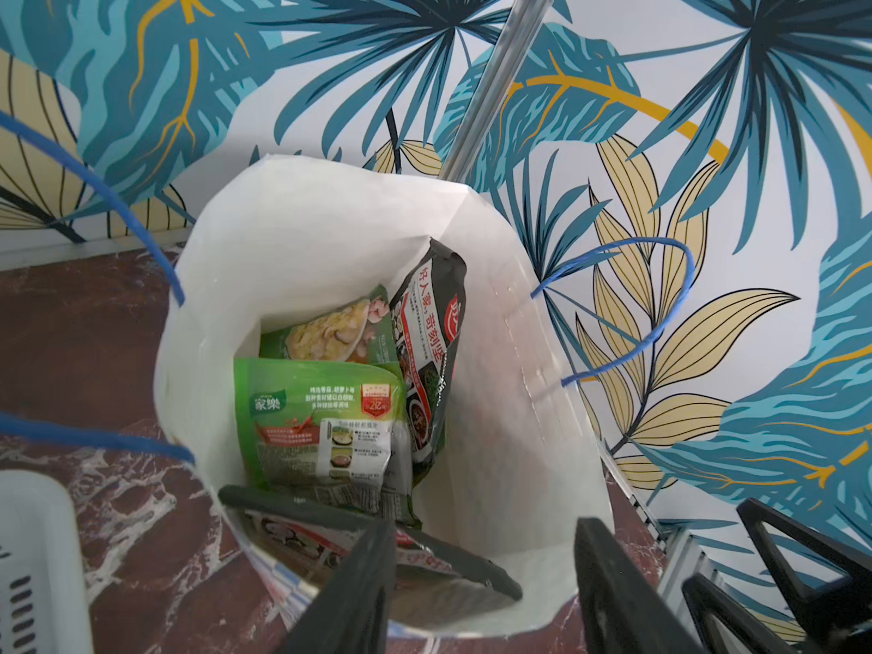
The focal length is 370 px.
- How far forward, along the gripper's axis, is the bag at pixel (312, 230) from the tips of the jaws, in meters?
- I'd say 0.238 meters.
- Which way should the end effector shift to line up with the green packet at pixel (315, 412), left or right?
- Easy: left.
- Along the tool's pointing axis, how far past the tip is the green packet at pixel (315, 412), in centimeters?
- Something like 16.8 centimeters.
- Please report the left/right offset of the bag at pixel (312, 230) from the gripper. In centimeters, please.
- Approximately 14.0 centimeters to the left.
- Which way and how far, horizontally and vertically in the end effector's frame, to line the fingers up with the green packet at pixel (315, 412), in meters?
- Shift 0.133 meters to the left and 0.101 meters down.
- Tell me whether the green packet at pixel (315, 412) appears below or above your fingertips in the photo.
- The green packet at pixel (315, 412) appears above the fingertips in the photo.
